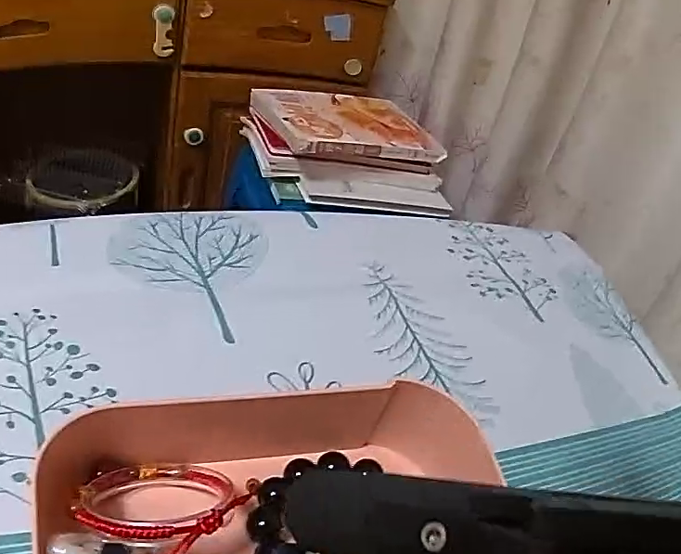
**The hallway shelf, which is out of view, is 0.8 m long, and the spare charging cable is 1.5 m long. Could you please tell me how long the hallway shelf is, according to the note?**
0.8 m

**So how far away from us is the pink box at (224, 409) in this picture in mm? Number only.**
210

**Does point (240, 549) sit beyond the 340mm mark from the camera? Reply YES or NO.**
NO

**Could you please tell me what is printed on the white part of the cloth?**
Teal and grey trees

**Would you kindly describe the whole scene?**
A pink container holding bracelets sits on a cloth-covered surface, with a dark gripper reaching in from the right. Behind it are a wooden piece of furniture with drawers, a stack of books and a pale curtain.

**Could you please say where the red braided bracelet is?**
It is inside the pink container, next to the black beads.

**Find the distance between the wooden desk at (30, 32) and the camera. In mm, please. Number only.**
747

**How far is point (618, 151) from me, looking through this camera in mm? Number only.**
581

